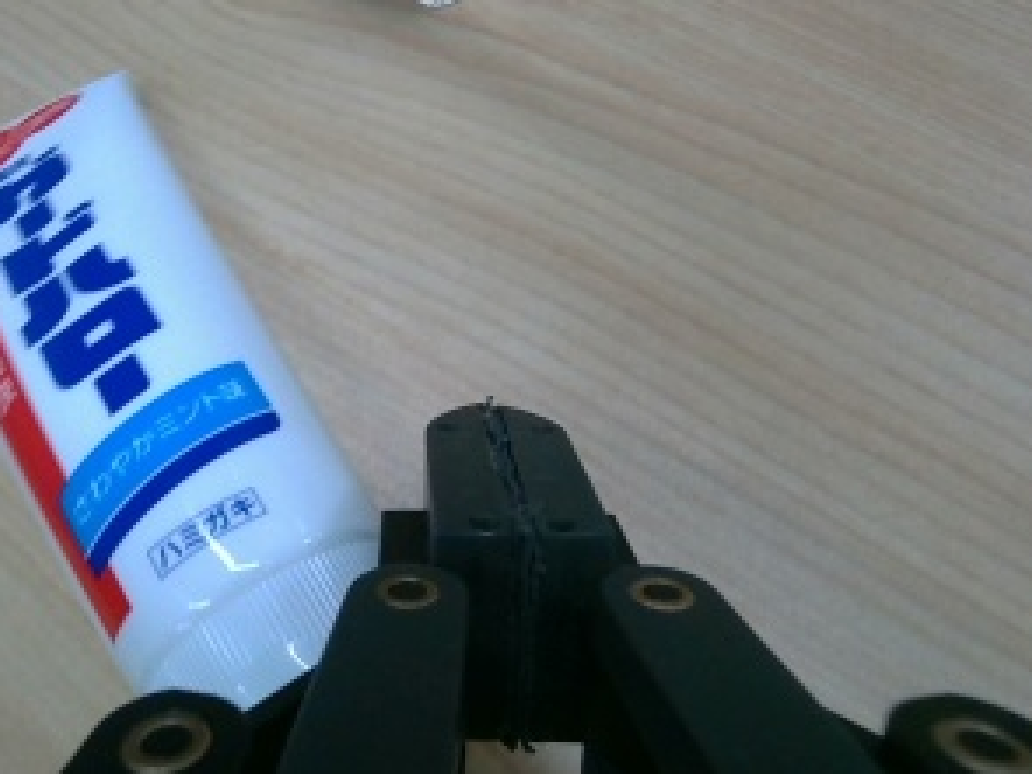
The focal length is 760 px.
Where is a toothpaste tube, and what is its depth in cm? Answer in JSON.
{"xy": [201, 506], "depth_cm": 11.9}
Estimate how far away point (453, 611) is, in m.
0.07
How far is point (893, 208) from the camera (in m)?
0.15
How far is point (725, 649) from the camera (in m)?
0.06
